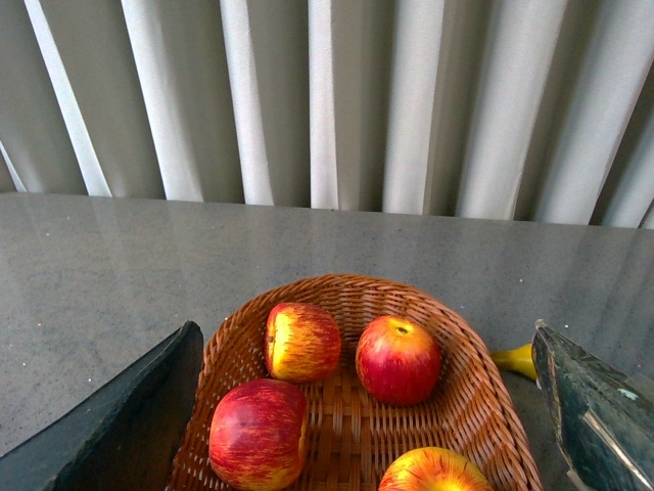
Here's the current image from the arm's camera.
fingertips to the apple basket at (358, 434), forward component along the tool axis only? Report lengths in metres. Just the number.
0.131

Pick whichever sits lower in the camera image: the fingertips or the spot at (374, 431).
the spot at (374, 431)

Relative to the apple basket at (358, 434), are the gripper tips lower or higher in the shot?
higher

